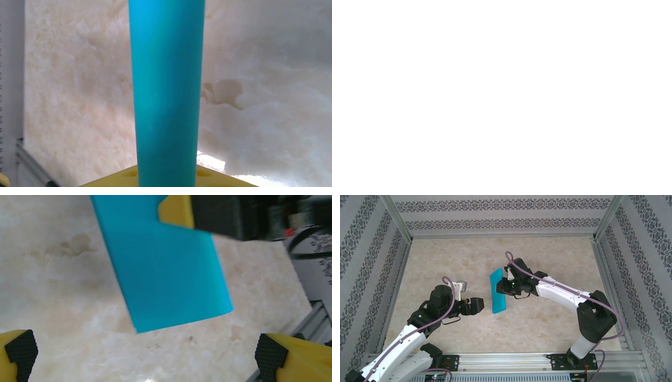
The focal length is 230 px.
In the direction the gripper is pointing, how far off is the sheet @ <148, 235> (m)? Roughly is fine. Format: JSON
Answer: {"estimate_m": 0.12}
